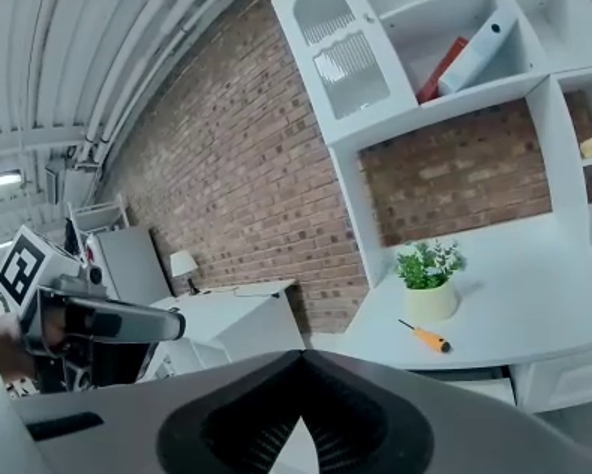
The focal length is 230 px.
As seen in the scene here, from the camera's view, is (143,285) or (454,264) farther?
(143,285)

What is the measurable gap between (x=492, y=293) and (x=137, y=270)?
2476 mm

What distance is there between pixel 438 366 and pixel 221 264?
5.106 feet

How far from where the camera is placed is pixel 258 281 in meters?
1.48

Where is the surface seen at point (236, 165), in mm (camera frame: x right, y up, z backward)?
(-371, 440, -1344)

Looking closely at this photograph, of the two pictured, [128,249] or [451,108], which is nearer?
[451,108]

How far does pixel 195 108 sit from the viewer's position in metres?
1.42

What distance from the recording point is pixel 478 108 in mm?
611

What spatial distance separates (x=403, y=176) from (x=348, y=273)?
0.54m

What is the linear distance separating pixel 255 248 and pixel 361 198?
31.90 inches

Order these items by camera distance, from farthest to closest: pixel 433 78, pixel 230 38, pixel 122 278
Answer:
pixel 122 278 → pixel 230 38 → pixel 433 78

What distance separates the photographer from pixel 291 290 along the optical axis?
1.35 m

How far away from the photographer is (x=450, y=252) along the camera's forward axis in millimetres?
456

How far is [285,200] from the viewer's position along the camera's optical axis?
47.89 inches

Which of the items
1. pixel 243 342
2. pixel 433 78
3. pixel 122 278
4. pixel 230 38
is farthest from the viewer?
pixel 122 278

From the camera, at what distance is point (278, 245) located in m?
1.32

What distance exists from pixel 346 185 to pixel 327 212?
0.38 metres

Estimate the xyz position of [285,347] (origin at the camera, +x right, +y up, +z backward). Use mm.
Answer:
(-59, -585, -1121)

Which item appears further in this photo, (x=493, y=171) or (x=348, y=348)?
(x=493, y=171)

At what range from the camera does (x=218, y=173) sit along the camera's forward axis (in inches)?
56.69

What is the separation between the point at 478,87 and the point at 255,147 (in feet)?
3.54

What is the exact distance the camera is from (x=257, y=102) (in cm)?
116.0

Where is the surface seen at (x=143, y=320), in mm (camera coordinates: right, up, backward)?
(-131, -70, -166)
